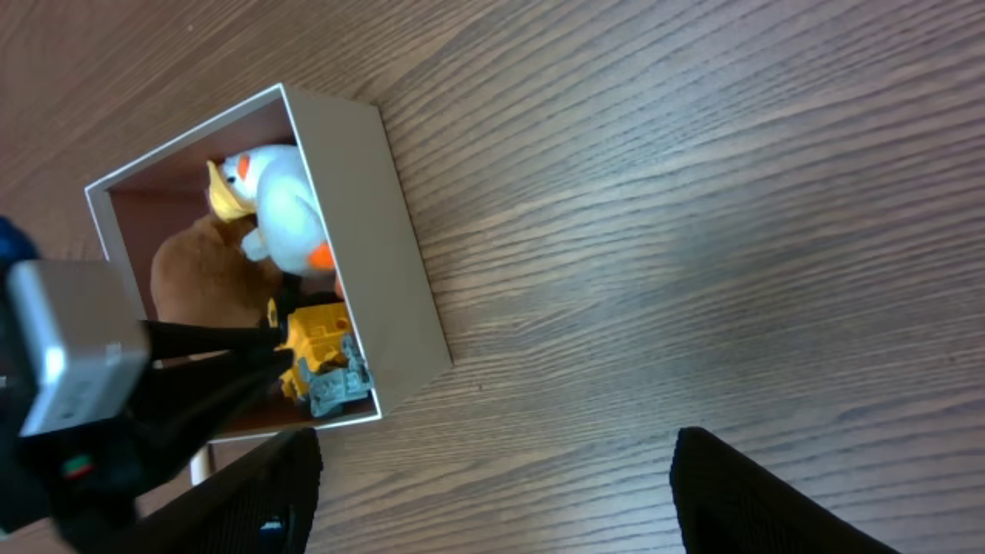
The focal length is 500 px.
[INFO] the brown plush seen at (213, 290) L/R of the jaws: left
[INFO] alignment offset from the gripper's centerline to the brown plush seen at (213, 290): 0.192 metres left / 0.081 metres down
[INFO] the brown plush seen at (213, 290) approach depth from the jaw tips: 0.235 metres
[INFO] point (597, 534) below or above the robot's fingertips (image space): below
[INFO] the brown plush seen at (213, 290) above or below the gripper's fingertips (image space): above
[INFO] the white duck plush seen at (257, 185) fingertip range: 0.294 metres
